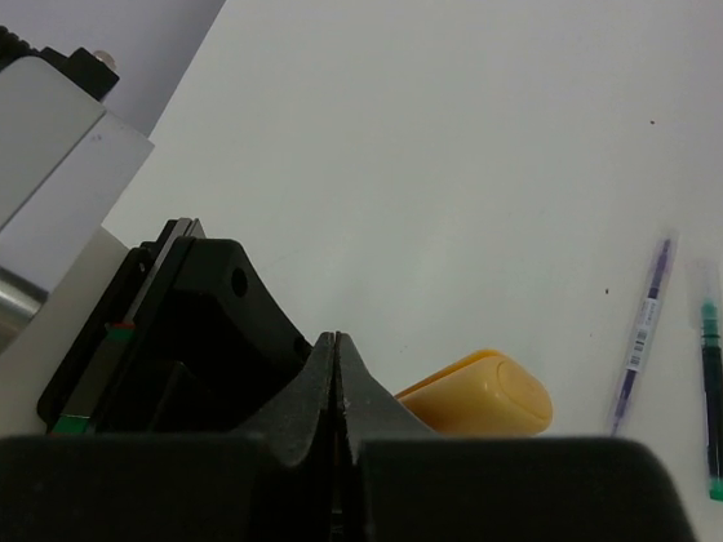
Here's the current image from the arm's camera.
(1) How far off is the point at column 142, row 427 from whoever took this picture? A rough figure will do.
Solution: Its depth is about 99 mm.
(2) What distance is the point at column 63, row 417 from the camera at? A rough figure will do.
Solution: Maybe 99 mm.
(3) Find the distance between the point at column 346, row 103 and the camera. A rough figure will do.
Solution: It's about 506 mm away.
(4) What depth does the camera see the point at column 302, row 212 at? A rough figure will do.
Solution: The camera is 472 mm from the point at column 302, row 212.
